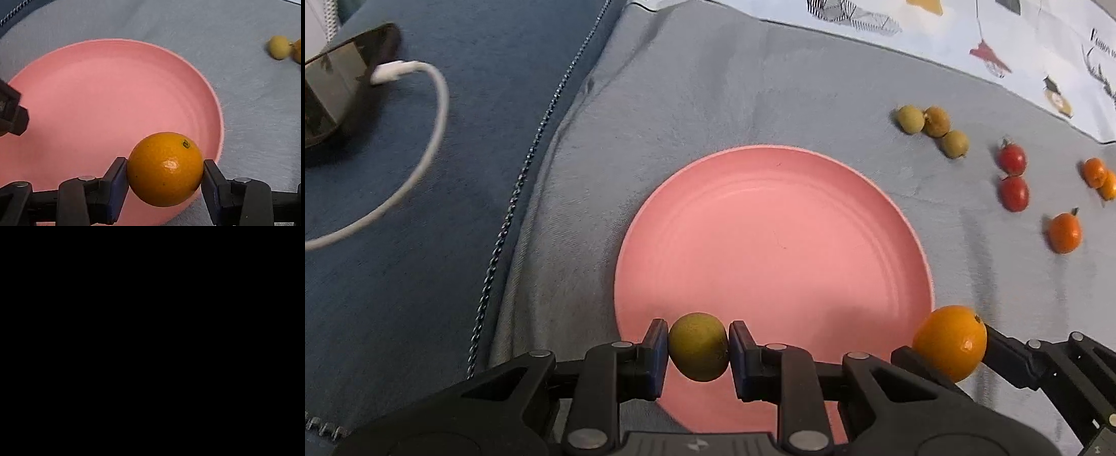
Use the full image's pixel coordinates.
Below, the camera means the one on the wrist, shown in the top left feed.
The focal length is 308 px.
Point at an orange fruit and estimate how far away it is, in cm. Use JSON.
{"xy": [165, 174], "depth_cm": 12.2}
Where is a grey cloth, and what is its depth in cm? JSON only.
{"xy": [271, 147], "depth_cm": 25.3}
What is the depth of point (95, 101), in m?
0.275
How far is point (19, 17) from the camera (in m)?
0.348
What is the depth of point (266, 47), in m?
0.345
